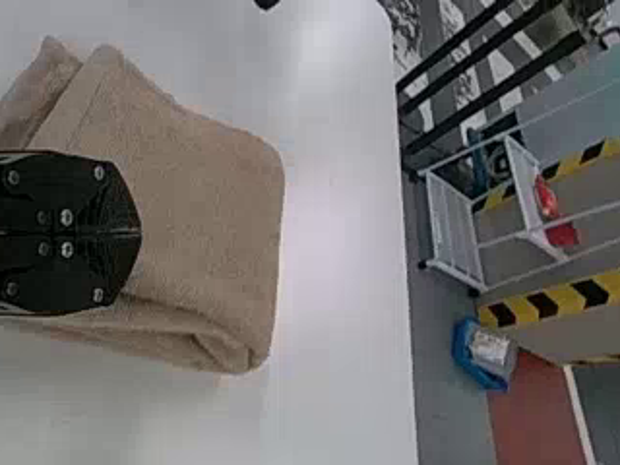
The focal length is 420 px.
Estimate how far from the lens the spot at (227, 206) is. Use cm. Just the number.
29
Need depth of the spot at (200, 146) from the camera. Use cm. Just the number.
29
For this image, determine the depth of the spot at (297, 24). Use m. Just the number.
0.52
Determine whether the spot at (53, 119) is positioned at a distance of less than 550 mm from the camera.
yep
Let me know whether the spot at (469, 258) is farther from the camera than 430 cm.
nope
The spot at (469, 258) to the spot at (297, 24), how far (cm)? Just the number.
186
